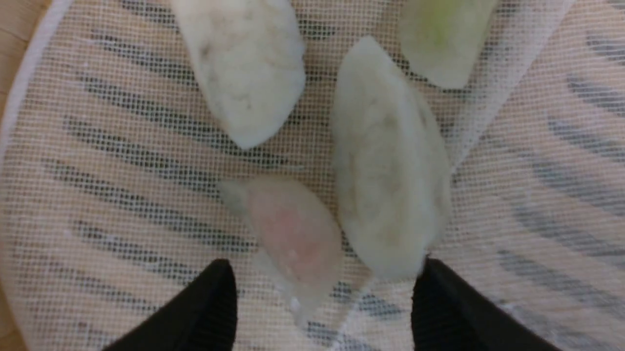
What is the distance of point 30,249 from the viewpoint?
12.3 centimetres

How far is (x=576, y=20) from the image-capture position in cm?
13.0

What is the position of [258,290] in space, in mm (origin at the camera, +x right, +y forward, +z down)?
(-16, 127, 31)

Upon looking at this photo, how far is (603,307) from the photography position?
0.12m

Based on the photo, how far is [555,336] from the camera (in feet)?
0.41

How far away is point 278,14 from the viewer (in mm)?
111

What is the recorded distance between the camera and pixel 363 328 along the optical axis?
126 mm

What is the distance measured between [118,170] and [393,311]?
0.09m

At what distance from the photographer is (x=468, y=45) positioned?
120 mm

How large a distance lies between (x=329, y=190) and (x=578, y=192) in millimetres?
72

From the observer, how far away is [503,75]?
0.422 feet

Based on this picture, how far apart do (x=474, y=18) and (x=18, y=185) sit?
134mm

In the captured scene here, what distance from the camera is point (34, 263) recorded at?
0.12m

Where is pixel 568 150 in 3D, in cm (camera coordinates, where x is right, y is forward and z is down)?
(7.4, 12.9, -0.9)

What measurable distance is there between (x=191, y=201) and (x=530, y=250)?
0.10 m

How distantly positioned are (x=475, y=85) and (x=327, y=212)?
0.184 ft

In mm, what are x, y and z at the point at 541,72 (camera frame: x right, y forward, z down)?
(66, 130, -32)
